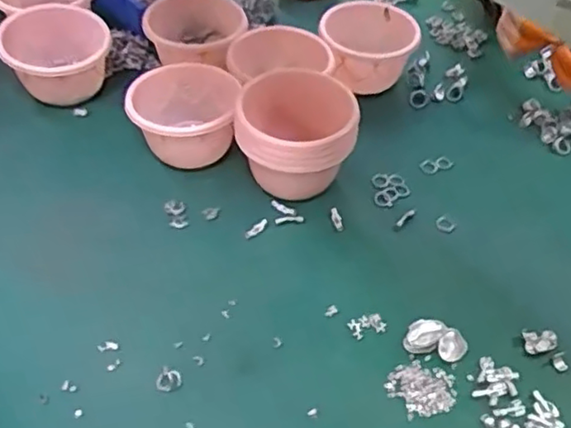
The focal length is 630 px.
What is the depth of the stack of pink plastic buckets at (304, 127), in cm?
82.6
